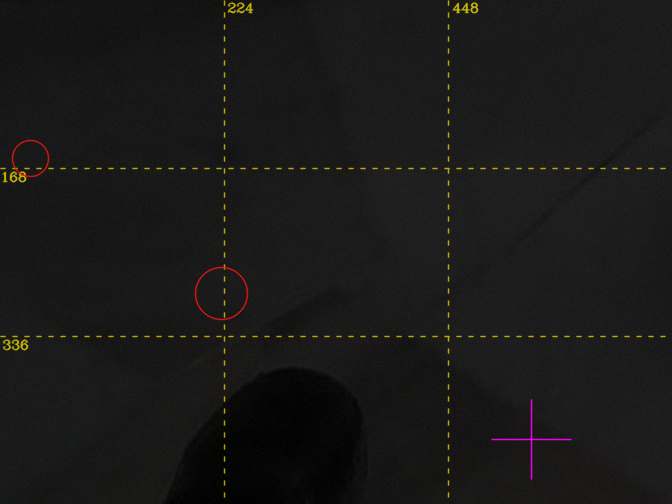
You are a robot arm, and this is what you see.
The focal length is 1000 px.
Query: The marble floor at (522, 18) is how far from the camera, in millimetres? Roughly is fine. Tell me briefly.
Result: 625 mm.
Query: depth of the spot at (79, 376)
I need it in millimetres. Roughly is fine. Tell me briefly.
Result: Around 751 mm.
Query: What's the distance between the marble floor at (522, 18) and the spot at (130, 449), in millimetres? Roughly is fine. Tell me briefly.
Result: Just about 409 mm.
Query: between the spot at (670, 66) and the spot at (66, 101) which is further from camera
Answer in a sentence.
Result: The spot at (66, 101) is more distant.
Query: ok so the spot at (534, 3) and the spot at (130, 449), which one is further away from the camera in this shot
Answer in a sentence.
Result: That's the spot at (130, 449).
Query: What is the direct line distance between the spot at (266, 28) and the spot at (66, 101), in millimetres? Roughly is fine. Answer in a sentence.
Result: I get 154 mm.
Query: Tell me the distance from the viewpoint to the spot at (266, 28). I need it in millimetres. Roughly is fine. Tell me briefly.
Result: Approximately 680 mm.
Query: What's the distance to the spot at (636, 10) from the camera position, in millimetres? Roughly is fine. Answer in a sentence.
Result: The spot at (636, 10) sits about 603 mm away.
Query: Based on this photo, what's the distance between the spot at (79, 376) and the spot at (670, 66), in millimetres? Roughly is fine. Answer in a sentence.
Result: I'd say 464 mm.
